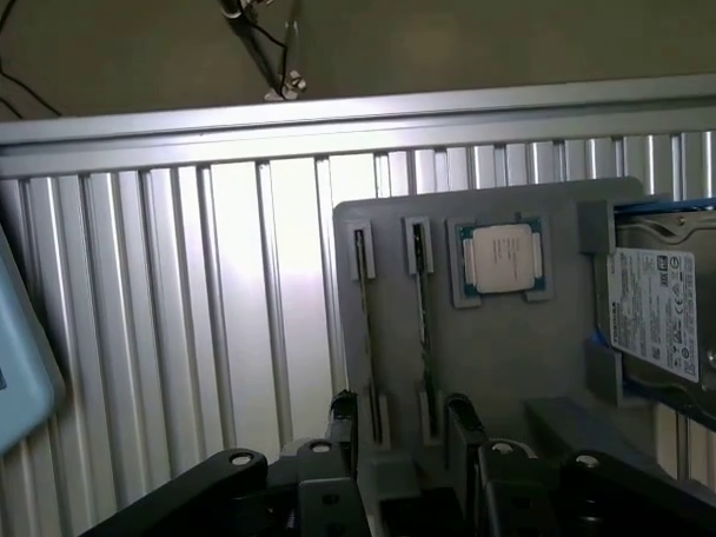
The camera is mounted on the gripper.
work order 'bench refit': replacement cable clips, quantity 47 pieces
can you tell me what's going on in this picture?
a black gripper is reaching over a grey holder with computer parts in it, set on a ridged metal surface.

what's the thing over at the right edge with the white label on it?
a hard drive

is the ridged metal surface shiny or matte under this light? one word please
shiny

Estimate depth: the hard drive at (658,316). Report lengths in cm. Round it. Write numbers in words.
twenty-four centimetres

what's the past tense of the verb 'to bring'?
the past tense of 'bring' is 'brought'.

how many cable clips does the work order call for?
47 pieces

